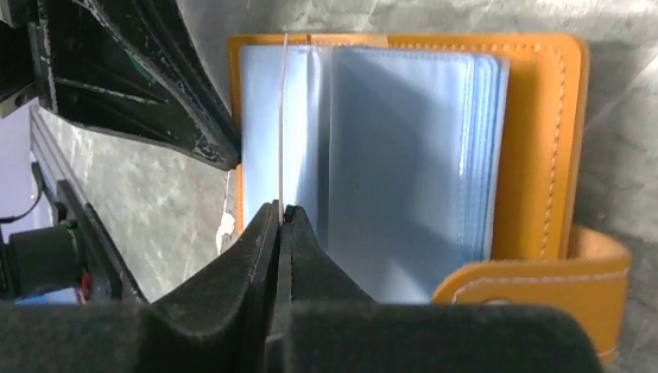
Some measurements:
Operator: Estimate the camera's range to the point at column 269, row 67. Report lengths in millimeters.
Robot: About 193 mm from the camera.
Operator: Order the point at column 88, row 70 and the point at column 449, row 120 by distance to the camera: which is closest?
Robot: the point at column 449, row 120
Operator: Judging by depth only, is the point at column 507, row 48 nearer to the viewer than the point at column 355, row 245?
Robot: Yes.
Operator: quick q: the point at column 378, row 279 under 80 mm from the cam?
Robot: No.
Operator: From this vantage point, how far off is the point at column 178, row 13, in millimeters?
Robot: It's roughly 203 mm from the lens.
